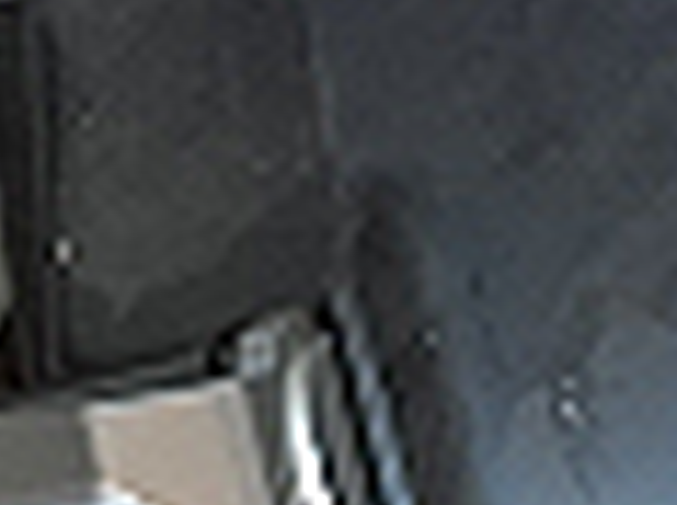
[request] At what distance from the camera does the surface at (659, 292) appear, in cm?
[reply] 40.5 centimeters
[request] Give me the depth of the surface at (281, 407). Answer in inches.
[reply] 14.3 inches
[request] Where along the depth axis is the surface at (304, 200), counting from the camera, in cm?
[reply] 50.3 centimeters
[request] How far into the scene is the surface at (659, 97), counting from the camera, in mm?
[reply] 421 millimeters
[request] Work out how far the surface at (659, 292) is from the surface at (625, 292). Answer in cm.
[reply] 1.3 centimeters
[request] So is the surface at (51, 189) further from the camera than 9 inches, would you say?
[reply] Yes
